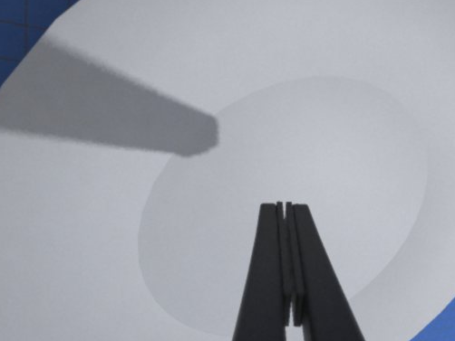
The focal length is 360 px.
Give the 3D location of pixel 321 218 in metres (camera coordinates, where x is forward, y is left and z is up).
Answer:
(0.170, -0.045, -0.023)

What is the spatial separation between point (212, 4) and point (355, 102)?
0.072 m

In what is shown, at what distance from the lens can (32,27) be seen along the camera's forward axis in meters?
0.107

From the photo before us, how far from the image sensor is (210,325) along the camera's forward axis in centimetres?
18.4

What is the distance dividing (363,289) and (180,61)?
0.168 meters

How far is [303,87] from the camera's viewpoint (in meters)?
0.134

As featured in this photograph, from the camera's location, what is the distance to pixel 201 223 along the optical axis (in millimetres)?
152

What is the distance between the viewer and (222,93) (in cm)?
12.5

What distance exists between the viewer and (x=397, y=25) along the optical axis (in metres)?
0.123

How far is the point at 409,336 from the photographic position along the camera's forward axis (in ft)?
0.725

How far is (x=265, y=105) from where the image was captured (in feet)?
0.437

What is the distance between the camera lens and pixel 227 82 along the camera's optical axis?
122mm

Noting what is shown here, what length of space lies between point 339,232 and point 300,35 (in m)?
0.101

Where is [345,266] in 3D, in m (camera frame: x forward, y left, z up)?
(0.192, -0.063, -0.051)

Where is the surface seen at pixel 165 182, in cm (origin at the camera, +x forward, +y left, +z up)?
(13.8, 2.3, -0.4)
